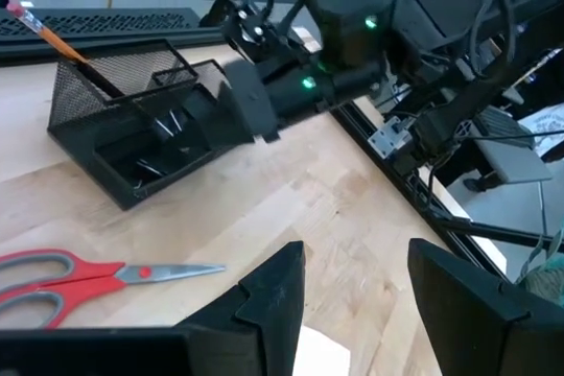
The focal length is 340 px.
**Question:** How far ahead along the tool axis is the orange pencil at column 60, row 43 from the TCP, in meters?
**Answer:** about 0.169 meters

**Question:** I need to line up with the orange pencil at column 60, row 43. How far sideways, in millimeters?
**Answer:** 203 millimeters to the left

